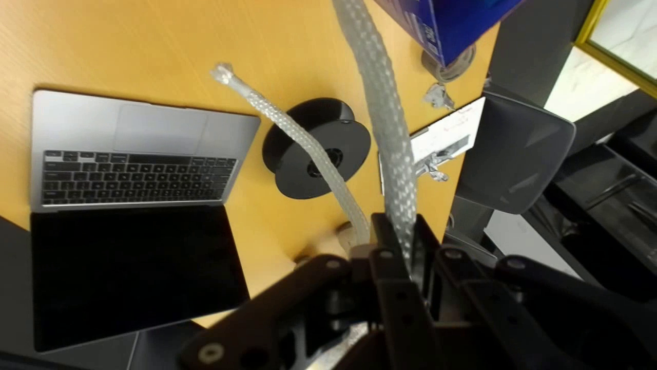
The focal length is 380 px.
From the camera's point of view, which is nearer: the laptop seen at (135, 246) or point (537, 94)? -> That would be the laptop seen at (135, 246).
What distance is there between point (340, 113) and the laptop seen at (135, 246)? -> roughly 40.7 cm
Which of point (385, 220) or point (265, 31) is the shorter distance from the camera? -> Point (385, 220), it seems.
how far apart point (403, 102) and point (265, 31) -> ~36.1 cm
